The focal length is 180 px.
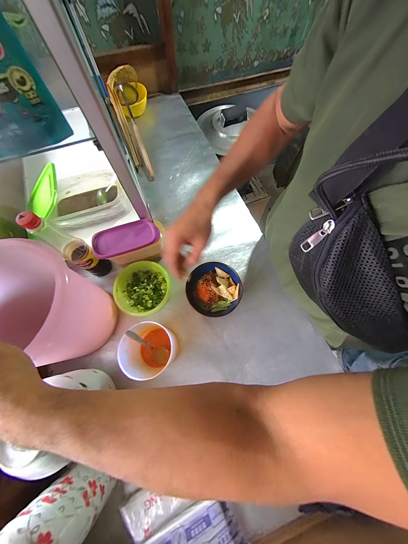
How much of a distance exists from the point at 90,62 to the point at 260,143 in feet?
2.988

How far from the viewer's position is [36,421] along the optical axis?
0.157 meters

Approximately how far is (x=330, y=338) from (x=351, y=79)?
53.3 cm

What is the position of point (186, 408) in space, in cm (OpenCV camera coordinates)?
(-1.6, 12.3, 16.3)

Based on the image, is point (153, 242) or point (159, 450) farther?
point (153, 242)

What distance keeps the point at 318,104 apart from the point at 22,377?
44.6cm

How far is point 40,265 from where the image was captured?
0.420 m

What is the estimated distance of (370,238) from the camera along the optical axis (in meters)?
0.175

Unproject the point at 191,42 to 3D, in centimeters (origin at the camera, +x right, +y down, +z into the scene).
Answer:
(-5.6, -102.6, 81.2)

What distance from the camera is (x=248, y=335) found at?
52.3 centimetres

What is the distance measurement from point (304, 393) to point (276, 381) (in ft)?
1.300

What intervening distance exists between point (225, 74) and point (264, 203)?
733 millimetres

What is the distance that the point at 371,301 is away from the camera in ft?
0.640

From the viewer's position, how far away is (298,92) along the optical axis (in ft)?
0.832

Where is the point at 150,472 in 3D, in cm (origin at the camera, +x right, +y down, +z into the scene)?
(-4.1, 15.5, 14.1)

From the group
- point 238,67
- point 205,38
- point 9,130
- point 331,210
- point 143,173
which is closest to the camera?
point 331,210

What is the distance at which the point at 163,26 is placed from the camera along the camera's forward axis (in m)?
0.730

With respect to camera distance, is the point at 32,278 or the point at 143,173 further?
the point at 143,173

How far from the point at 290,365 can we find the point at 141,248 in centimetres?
52.0

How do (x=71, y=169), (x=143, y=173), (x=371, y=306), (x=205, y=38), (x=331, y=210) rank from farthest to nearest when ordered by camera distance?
1. (x=205, y=38)
2. (x=143, y=173)
3. (x=71, y=169)
4. (x=371, y=306)
5. (x=331, y=210)

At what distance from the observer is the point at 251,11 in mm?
791

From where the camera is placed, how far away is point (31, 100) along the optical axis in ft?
0.846

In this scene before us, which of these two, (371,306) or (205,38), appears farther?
(205,38)
